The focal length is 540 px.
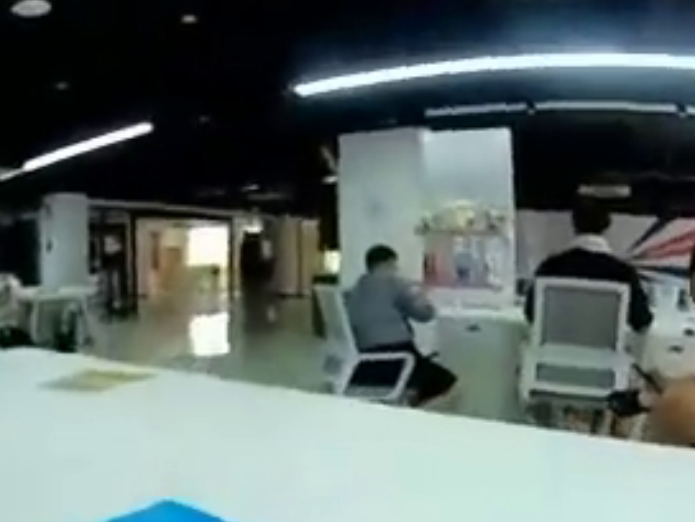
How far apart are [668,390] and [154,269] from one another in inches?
160.43

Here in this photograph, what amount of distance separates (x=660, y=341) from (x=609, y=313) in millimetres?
546

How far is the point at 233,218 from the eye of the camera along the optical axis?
4707mm

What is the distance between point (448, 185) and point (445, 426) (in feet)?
11.11

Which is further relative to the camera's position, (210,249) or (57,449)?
(210,249)

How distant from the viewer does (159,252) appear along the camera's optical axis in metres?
4.57

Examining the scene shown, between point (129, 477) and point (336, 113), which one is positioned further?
point (336, 113)

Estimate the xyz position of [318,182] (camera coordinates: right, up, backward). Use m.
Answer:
(-0.249, 0.708, -4.885)

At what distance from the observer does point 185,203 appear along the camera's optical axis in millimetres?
4631

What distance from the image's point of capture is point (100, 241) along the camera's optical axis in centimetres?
457.9

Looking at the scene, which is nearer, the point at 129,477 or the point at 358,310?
the point at 129,477

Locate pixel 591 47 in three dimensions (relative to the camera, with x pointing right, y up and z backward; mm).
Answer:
(1711, 1492, -3240)

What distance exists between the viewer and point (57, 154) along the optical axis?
4447 millimetres

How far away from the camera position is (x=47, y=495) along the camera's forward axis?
0.51m

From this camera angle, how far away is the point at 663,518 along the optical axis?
0.51 m

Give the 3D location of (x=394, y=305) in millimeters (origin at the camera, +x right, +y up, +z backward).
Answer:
(263, -241, -2985)

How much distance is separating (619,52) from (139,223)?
4.13m

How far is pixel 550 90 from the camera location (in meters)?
4.38

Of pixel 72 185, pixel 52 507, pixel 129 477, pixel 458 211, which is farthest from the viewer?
pixel 72 185

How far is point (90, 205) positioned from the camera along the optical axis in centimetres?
461.0

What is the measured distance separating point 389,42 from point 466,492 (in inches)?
134.32

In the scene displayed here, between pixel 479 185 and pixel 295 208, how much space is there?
5.403ft

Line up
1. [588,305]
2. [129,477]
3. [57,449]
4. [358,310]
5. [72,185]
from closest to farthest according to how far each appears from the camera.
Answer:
[129,477], [57,449], [588,305], [358,310], [72,185]
